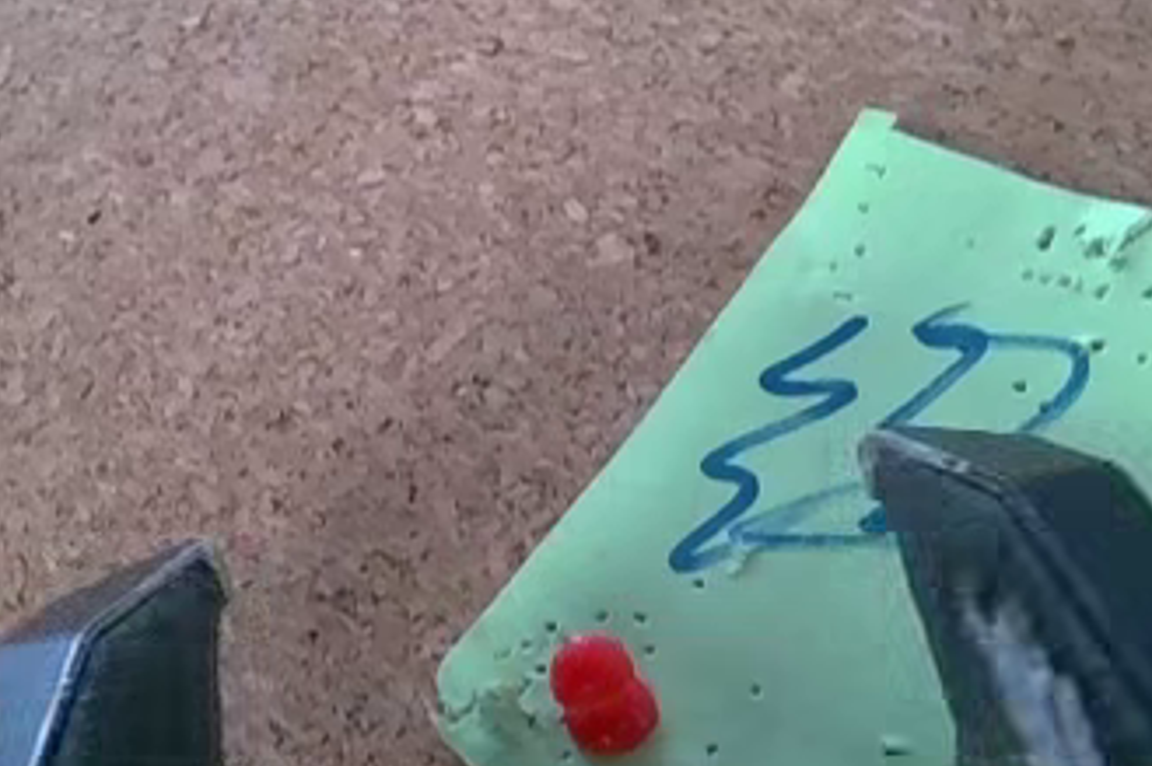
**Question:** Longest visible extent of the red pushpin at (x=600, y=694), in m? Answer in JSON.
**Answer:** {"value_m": 0.012}

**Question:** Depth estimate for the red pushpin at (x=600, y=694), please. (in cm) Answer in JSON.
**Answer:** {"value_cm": 11.4}

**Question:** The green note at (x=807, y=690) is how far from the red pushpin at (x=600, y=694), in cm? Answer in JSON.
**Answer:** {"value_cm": 1.8}

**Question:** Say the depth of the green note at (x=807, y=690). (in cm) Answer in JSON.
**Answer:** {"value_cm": 11.7}

